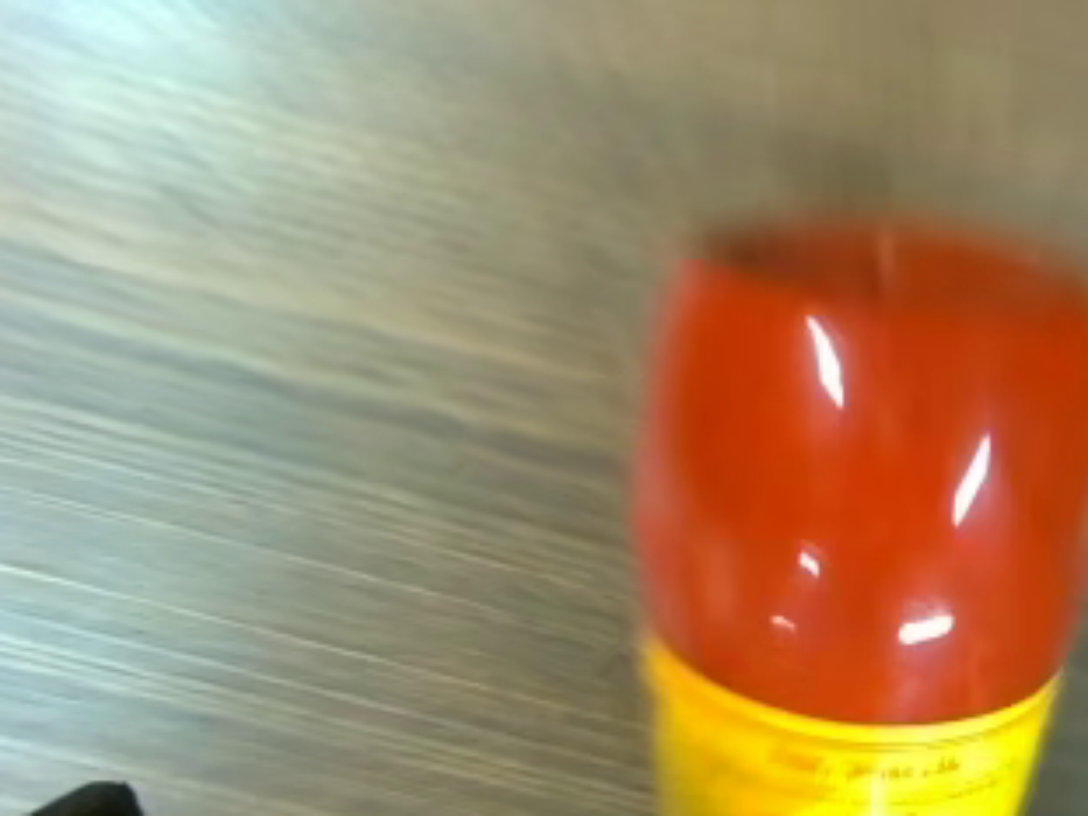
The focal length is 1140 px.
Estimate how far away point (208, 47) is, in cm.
17.8
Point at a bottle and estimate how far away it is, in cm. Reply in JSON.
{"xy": [869, 464], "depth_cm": 13.3}
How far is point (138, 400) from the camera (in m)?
0.193
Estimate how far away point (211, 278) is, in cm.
18.7
